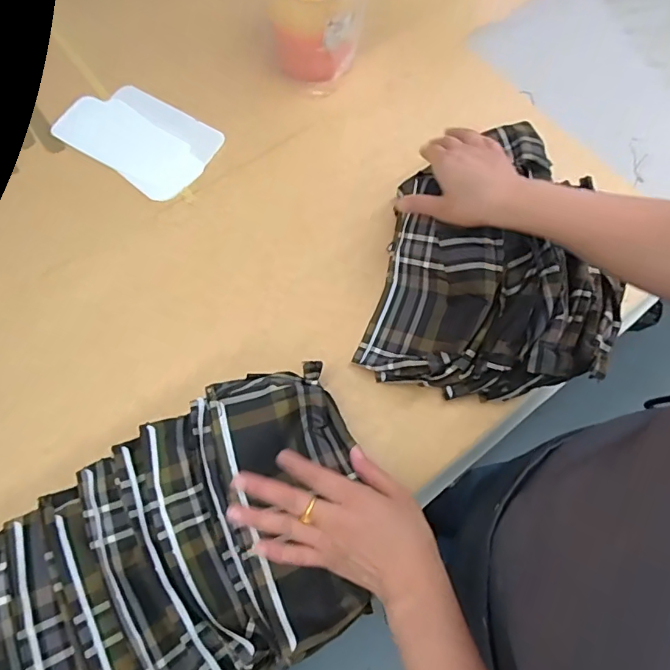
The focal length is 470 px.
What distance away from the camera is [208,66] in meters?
0.672

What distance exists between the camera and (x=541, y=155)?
0.581 m

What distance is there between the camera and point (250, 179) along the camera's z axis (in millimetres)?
607

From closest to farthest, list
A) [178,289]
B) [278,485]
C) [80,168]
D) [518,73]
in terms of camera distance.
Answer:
1. [278,485]
2. [178,289]
3. [80,168]
4. [518,73]

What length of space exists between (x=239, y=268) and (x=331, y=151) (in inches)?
8.31

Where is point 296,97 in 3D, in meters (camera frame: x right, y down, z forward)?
(-0.054, -0.330, 0.657)

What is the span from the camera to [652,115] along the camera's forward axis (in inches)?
26.35

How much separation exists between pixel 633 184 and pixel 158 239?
626 mm

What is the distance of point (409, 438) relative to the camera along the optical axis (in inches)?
20.07

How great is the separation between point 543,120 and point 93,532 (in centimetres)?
72.9

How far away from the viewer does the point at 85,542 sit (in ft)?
1.387

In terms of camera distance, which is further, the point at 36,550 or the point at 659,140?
the point at 659,140

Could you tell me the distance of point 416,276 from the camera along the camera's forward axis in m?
0.530

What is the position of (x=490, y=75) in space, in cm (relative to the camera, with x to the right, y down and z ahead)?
(22.6, -37.9, 68.9)

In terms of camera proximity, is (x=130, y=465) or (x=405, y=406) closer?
(x=130, y=465)

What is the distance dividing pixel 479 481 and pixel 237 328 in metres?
0.435

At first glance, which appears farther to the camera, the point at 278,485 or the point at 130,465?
the point at 130,465

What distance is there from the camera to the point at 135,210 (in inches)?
23.73

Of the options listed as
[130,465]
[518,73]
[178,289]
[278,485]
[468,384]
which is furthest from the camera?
[518,73]

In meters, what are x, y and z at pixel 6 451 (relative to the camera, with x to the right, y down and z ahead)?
(-0.352, 0.124, 0.506)

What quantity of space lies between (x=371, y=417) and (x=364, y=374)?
47 millimetres

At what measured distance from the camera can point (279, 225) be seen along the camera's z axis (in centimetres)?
58.1

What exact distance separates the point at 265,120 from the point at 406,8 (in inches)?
11.36
